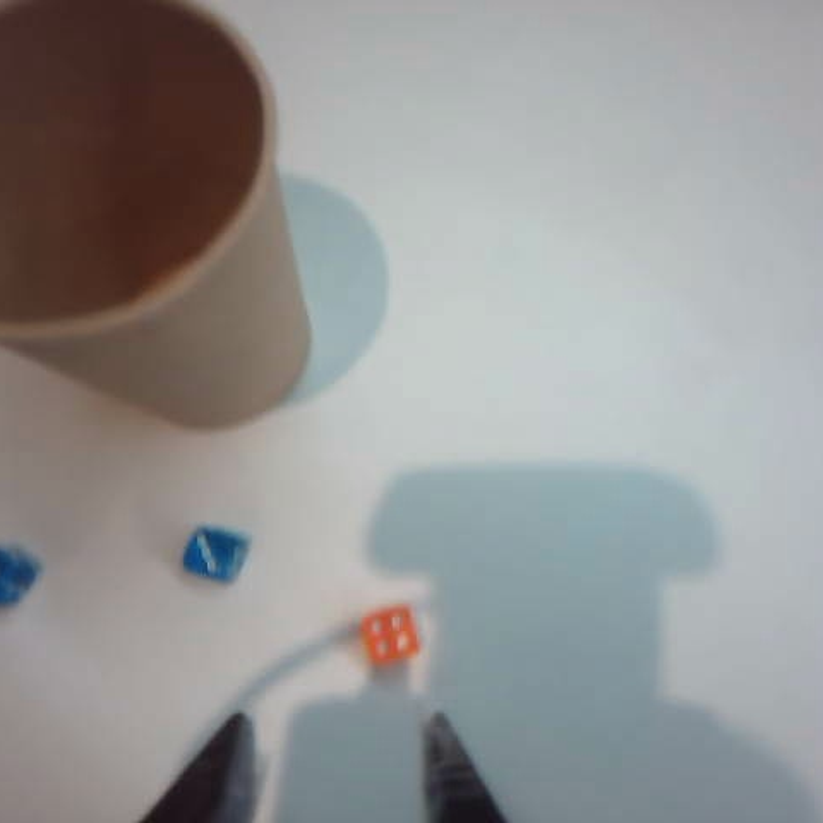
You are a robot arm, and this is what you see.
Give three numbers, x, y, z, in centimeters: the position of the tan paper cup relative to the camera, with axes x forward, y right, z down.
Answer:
[19.6, -7.9, -4.6]
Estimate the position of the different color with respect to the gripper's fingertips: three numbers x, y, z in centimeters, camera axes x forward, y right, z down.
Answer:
[9.1, 0.4, 1.8]
